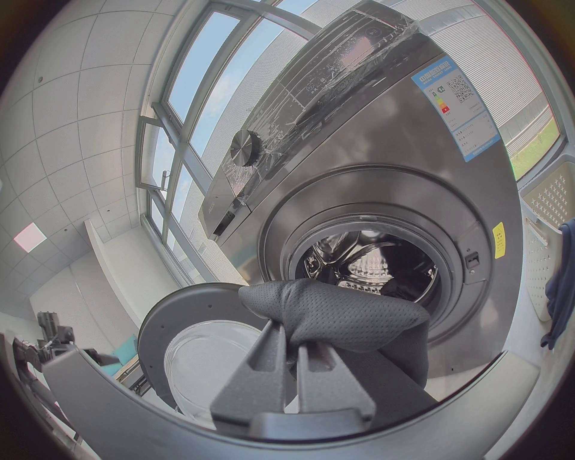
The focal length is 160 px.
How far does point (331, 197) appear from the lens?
0.213 meters

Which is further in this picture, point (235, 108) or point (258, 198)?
point (235, 108)

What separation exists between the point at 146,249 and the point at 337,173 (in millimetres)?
4371

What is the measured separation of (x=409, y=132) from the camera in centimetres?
12.4

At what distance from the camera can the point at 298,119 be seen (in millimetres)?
169

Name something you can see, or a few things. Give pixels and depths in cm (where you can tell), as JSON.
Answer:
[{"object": "drum", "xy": [372, 269], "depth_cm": 53.4}, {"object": "dark blue cloth", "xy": [560, 281]}, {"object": "black garment", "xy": [336, 315]}]

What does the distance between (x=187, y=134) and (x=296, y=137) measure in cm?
184.5

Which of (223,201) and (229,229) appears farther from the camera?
(229,229)

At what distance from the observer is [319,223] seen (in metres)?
0.242

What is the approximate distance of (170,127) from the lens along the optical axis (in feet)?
4.404

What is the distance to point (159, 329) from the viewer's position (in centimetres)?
24.9

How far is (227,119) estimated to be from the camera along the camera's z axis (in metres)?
1.097

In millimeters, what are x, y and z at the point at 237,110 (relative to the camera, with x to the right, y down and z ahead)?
(-398, -955, 1016)

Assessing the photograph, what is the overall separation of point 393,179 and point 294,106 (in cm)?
15.2

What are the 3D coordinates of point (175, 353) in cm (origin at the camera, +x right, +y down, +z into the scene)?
(-25.5, 28.1, 24.3)

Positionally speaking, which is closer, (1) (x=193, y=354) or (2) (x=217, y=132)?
(1) (x=193, y=354)

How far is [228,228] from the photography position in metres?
0.356

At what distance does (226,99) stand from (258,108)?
131.0 cm
